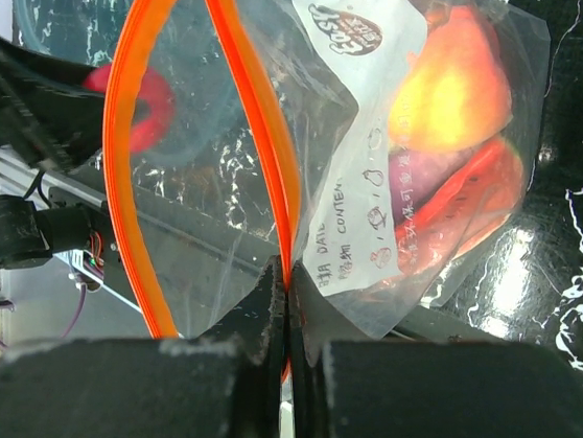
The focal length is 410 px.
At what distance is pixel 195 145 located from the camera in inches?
18.16

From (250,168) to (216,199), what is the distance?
0.060 metres

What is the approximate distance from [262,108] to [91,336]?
646 mm

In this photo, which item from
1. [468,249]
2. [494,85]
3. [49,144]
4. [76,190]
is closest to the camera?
[494,85]

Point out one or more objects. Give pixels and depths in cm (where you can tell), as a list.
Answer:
- white label [355,156]
- fruit [445,93]: 24.2 cm

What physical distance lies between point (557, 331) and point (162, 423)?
335 mm

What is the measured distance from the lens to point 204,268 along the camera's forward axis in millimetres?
482

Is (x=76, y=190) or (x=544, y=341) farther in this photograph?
(x=76, y=190)

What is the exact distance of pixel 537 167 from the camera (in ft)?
0.931

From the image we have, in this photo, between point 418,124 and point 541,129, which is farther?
point 541,129

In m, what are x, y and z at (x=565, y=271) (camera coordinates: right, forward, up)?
(0.192, 0.284, -0.037)

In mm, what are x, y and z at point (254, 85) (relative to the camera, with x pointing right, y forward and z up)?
(-11, 118, 39)

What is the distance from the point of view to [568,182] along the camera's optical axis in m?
0.275

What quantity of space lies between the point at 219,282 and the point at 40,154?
9.30 inches

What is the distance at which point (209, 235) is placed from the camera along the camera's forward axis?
472 mm

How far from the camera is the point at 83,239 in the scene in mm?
579

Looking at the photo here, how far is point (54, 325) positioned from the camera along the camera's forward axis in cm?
70.3

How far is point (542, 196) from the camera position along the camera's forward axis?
11.21 inches
